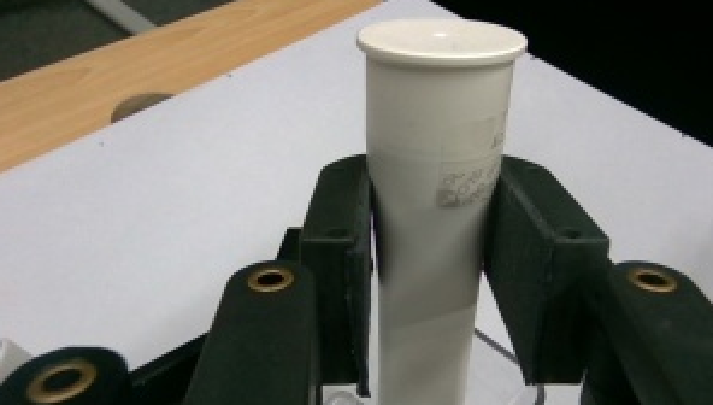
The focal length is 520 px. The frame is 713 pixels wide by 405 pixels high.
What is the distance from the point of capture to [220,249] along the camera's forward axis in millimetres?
254

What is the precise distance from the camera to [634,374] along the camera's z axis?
6.3cm

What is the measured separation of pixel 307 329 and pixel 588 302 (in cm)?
4.4

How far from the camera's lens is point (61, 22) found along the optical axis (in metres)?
1.589

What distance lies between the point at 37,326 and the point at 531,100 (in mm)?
323

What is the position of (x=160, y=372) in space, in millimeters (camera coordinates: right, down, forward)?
(-27, 23, 73)

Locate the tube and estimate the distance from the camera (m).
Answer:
[434,213], 0.098 m

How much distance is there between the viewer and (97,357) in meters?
0.068

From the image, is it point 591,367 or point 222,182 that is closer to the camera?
point 591,367

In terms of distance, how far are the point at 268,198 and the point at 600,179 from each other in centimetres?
20.3

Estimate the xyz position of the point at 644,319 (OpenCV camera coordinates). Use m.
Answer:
(0.038, 0.015, 0.065)

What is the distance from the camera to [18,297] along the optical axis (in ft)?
0.744

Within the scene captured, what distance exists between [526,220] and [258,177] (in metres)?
0.221

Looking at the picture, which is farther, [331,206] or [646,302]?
[331,206]

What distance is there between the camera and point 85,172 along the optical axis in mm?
279

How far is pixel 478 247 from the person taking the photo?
4.10 inches

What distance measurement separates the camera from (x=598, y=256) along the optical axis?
7.7cm
